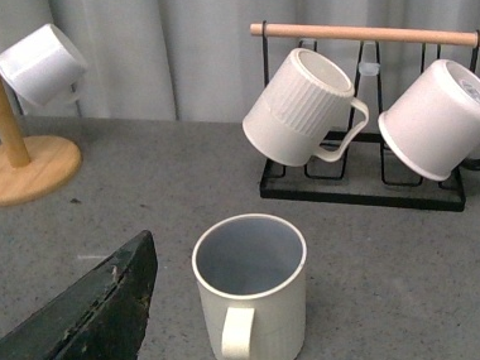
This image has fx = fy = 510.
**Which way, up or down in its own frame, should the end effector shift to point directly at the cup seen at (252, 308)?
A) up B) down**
B

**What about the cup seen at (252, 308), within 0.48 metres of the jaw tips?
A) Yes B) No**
A

